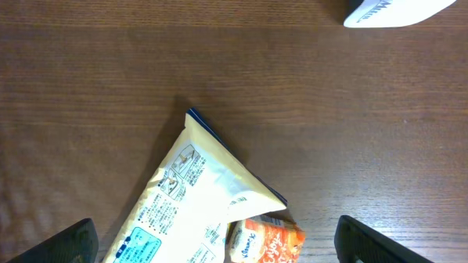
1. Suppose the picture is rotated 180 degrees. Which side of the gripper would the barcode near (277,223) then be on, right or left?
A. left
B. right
A
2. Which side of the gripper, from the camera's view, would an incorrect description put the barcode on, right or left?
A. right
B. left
B
